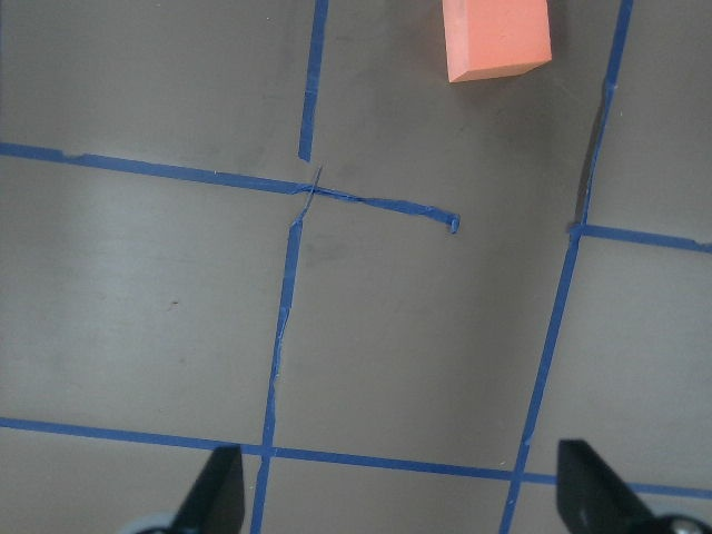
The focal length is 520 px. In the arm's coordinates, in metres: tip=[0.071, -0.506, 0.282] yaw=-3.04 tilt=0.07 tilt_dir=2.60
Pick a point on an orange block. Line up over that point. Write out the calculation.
Orange block: pixel (495, 38)
Spot straight below the gripper: (355, 287)
Gap right in the picture ≈ 0.095 m
Gap up in the picture ≈ 0.182 m
Picture right, in the arm's axes = (cos(yaw), sin(yaw)) = (cos(-3.04), sin(-3.04)) = (-0.995, -0.101)
Picture up, in the arm's axes = (-sin(yaw), cos(yaw)) = (0.101, -0.995)
Move = gap right × picture right + gap up × picture up = 0.095 × (-0.995, -0.101) + 0.182 × (0.101, -0.995) = (-0.076, -0.191) m
New position = tip + move = (0.071, -0.506) + (-0.076, -0.191) = (-0.005, -0.697) m
Length of the move = √((-0.076)² + (-0.191)²) = 0.206 m
Already lined up (within 0.02 m)? 0.206 ≥ 0.02, so no
